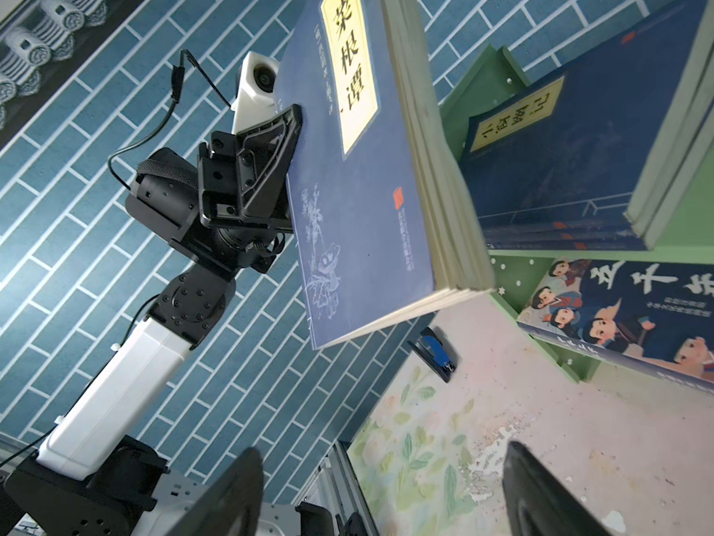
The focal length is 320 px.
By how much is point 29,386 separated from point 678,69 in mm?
937

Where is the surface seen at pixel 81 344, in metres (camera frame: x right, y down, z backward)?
(-0.517, 0.136, -0.633)

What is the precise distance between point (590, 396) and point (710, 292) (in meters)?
0.22

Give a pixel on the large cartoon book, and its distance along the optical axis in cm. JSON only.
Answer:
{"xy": [675, 316], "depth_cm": 23.0}

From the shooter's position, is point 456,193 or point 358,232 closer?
point 456,193

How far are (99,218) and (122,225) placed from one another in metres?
0.04

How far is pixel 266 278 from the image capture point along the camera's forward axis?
0.71 meters

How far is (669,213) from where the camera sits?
0.490ft

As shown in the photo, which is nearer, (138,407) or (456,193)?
(456,193)

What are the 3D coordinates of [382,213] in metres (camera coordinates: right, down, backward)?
(0.011, -0.021, -0.137)

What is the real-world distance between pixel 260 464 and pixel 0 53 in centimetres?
82.5

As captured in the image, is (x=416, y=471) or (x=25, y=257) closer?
(x=416, y=471)

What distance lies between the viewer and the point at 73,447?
0.31m

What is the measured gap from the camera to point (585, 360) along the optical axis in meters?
0.41

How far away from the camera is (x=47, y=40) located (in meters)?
0.59

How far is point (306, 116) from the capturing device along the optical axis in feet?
0.67

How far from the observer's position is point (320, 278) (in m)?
0.19

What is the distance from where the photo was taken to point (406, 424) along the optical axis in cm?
62.3
